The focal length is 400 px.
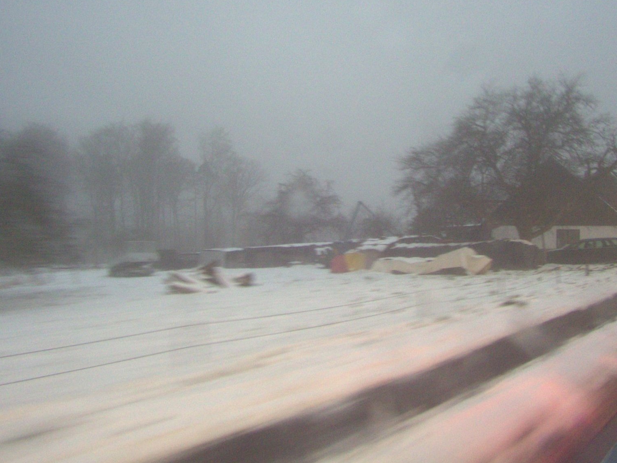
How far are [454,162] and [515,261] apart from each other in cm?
593

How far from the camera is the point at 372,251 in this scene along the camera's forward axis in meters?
25.3

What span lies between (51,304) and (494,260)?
16.3 meters

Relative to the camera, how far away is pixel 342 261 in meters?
21.9

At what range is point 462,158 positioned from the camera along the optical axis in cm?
2169

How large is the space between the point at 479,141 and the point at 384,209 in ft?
43.7

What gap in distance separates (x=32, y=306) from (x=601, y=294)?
48.2ft

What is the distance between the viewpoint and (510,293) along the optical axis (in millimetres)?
7978

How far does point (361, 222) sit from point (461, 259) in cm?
1949

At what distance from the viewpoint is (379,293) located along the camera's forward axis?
1020cm

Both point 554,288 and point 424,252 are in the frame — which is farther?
point 424,252

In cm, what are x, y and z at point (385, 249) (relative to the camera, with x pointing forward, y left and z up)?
(2445, -469, -103)

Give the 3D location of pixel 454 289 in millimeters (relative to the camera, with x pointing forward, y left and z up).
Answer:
(10078, -3675, -1391)

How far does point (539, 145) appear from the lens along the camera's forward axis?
20.2 meters

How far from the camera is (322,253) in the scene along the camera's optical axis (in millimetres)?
27520

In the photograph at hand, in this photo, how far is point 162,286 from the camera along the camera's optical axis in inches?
670

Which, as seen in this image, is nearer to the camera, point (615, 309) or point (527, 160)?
point (615, 309)

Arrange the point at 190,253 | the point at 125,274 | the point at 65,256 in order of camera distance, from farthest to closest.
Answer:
the point at 190,253 → the point at 125,274 → the point at 65,256

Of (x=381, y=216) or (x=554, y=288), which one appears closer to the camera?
(x=554, y=288)

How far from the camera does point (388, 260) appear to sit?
65.4ft

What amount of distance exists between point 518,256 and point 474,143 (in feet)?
27.6

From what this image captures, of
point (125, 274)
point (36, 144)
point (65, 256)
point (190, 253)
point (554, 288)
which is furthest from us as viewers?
point (190, 253)

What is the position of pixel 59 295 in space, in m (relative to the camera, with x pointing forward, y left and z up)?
(14.57, 8.85, -2.18)
